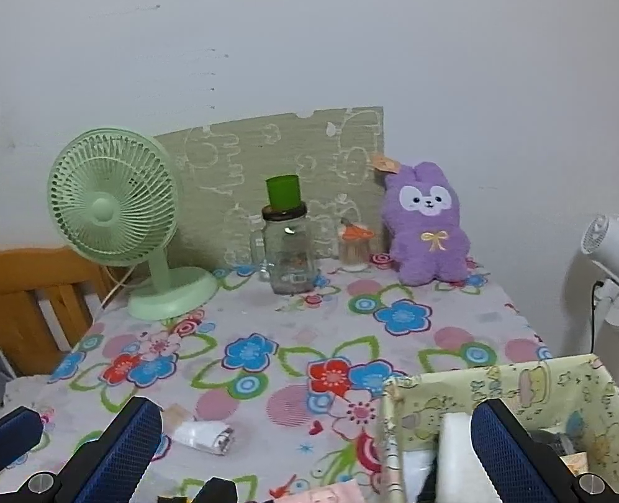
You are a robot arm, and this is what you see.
Prompt: What is the depth value of pixel column 177, row 156? Measure in millimetres.
Response: 680

Prompt: What's the z-distance of pixel column 100, row 249 from the camera? Measure in millimetres.
Response: 508

Prompt: What distance is pixel column 480, row 43 from the camera at? Measure in millimetres.
Response: 586

Prompt: For this image, is pixel column 441, row 282 less than 1400 millimetres away from the camera? Answer yes or no.
Response: yes

Prompt: Measure pixel column 177, row 156 to pixel column 480, row 43, straight line. Measure in millimetres.
Response: 604

Prompt: Check if pixel column 560, row 255 is closer to camera than pixel column 460, row 312. Answer yes or no.
Response: no

